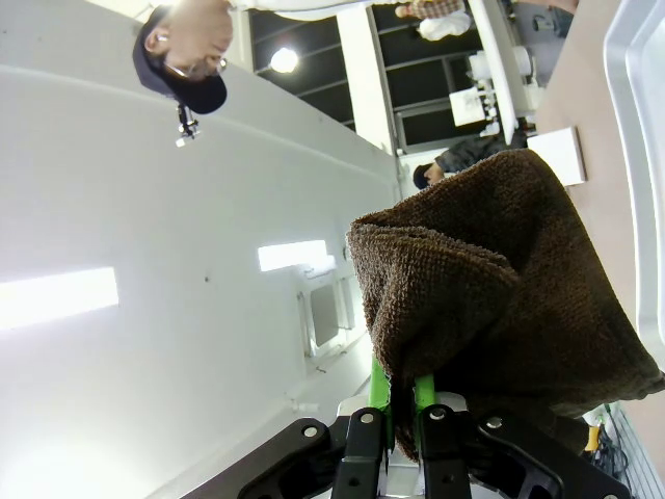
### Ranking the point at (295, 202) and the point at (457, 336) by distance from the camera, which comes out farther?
the point at (295, 202)

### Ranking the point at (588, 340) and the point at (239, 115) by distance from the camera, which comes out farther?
the point at (239, 115)

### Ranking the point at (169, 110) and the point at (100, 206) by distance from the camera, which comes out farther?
the point at (169, 110)

